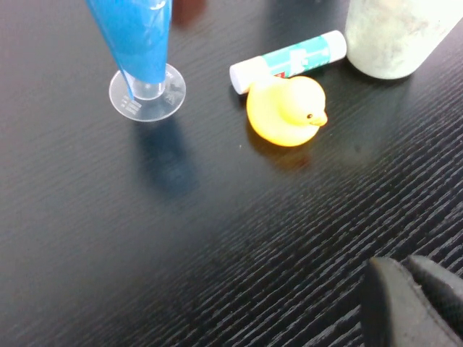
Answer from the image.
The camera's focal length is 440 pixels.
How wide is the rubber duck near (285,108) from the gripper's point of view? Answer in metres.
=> Around 0.051 m across.
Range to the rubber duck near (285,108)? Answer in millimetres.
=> The camera is 266 mm from the rubber duck near (285,108).
